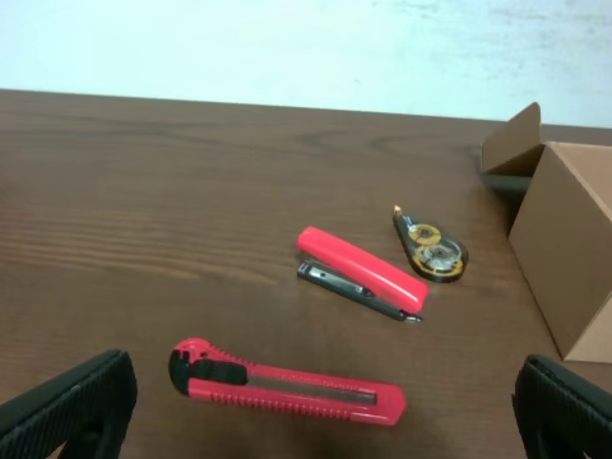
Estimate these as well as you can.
1. Quick sanity check: is the red box cutter at [213, 376] closer than 10 inches to the end effector tips?
Yes.
